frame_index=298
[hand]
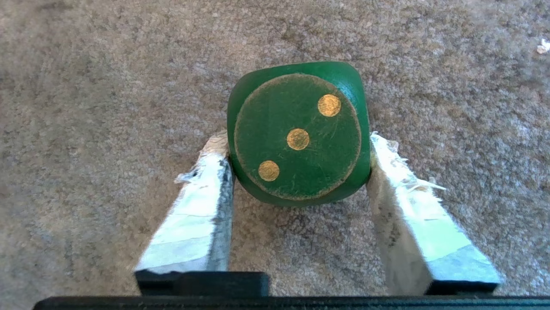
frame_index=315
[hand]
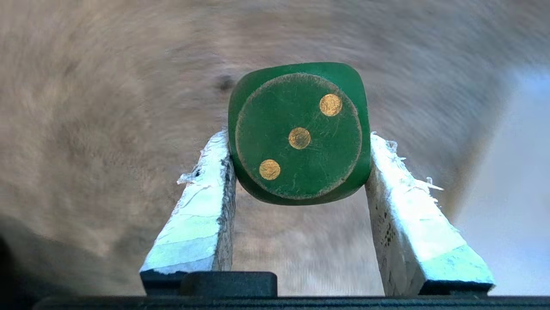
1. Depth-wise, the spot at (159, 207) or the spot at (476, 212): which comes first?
spot at (476, 212)
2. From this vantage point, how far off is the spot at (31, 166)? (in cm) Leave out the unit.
30.7
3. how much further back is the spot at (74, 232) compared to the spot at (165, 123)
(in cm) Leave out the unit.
7.7
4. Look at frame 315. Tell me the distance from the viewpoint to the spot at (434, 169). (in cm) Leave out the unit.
24.9
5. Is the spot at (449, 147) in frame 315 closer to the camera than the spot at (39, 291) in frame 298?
no
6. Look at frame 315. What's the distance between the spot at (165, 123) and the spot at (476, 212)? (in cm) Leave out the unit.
30.6
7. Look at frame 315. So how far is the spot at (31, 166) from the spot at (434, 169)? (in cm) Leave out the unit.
41.9
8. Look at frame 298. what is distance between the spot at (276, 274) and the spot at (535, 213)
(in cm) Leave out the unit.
14.6
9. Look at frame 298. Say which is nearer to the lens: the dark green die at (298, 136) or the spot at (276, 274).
dark green die at (298, 136)
